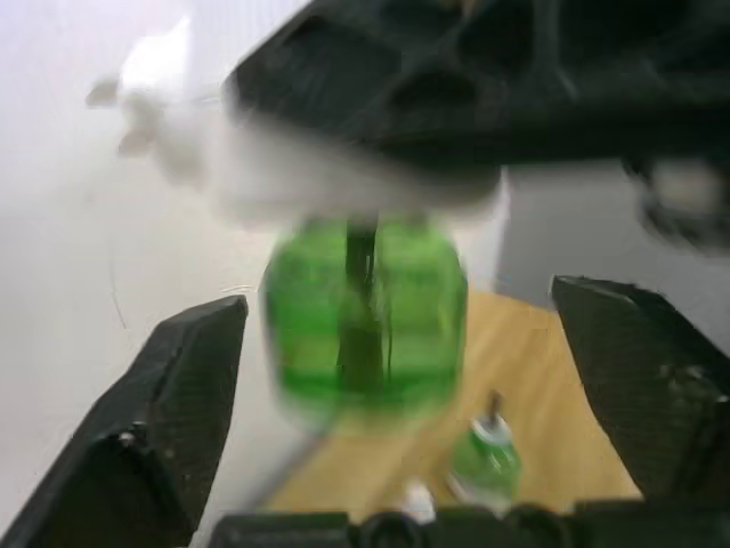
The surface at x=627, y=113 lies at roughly 6 centimeters from the camera.
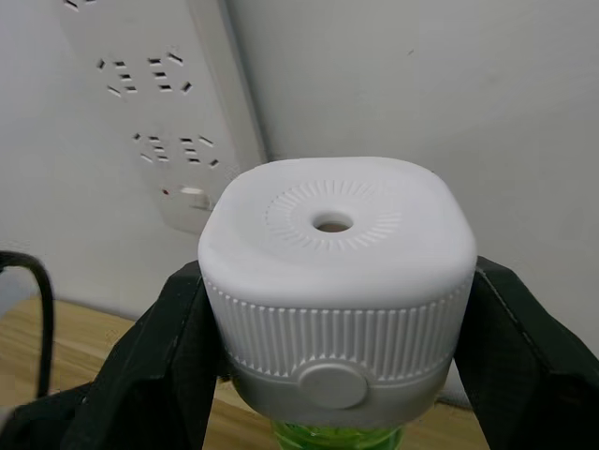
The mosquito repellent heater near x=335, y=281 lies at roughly 6 centimeters from the camera.
